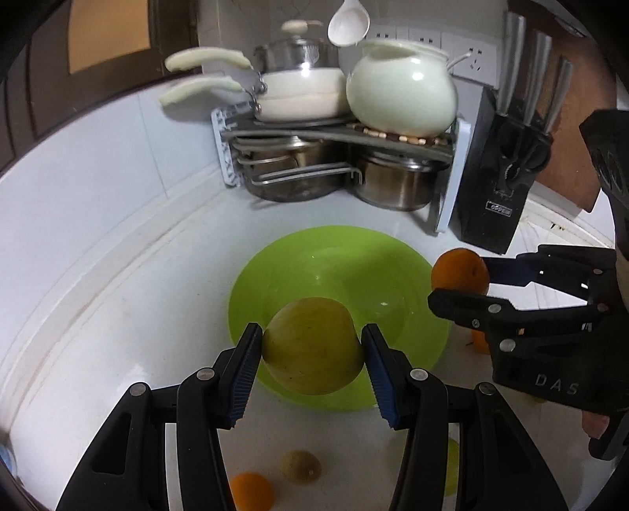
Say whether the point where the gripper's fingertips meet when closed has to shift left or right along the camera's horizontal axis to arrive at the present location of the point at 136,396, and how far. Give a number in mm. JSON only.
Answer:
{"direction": "left", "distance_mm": 58}

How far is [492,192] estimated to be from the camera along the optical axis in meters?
0.246

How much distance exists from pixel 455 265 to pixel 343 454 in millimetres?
157

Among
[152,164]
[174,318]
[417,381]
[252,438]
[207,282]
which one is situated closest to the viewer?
[417,381]

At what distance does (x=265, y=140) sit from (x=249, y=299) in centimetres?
23.3

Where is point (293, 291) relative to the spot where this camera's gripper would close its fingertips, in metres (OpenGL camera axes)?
(-0.019, 0.008, -0.125)

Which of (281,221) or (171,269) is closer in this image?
(171,269)

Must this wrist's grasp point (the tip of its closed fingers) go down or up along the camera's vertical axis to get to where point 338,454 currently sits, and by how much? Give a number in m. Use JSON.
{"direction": "down", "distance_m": 0.109}

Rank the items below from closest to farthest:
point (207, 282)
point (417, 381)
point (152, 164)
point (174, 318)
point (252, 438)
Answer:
point (417, 381), point (252, 438), point (174, 318), point (207, 282), point (152, 164)

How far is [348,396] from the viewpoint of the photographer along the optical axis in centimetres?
16.3

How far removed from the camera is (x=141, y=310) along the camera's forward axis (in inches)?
9.74

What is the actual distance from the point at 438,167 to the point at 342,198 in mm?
172

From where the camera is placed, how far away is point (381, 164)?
12.55 inches

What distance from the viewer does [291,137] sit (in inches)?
12.33

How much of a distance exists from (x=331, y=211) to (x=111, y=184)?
0.353m

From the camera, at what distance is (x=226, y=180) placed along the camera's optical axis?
1.423 ft

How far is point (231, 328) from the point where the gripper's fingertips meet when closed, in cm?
10.8

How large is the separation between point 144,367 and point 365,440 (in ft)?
0.732

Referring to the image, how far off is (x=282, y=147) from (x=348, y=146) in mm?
120

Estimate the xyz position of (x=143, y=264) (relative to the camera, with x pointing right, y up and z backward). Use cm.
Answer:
(-26.0, 0.3, -30.9)

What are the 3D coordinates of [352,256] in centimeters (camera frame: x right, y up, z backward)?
(4.9, 1.1, -28.7)

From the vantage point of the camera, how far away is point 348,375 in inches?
3.74

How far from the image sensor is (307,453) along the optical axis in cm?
13.1

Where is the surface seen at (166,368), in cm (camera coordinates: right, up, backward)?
(-14.5, -10.3, -19.5)

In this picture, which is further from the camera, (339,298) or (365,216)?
(365,216)

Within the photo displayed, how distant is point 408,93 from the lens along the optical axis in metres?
0.204

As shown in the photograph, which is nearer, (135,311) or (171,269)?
(135,311)
